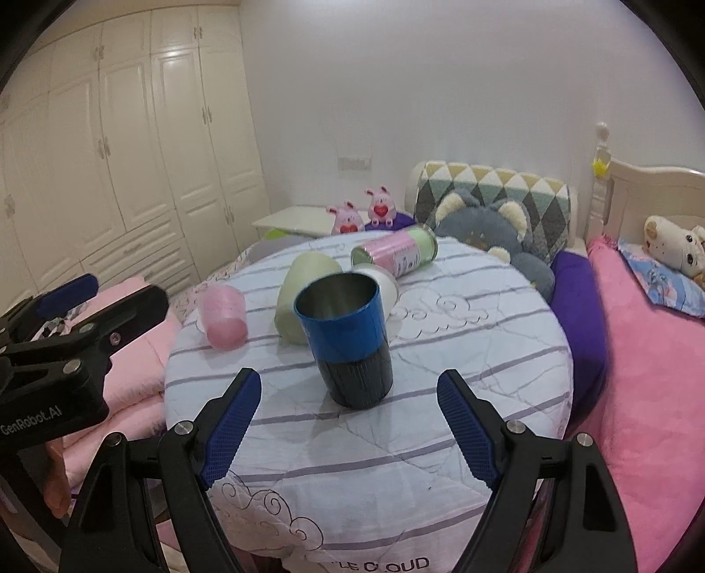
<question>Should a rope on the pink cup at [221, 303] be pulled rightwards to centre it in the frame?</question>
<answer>Yes</answer>
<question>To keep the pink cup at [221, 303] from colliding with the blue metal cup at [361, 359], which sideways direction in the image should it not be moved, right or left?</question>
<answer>Right</answer>
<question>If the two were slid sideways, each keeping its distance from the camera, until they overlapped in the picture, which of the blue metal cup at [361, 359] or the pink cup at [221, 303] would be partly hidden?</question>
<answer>The pink cup</answer>
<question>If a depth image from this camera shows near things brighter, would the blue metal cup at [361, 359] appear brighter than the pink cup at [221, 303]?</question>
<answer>Yes</answer>
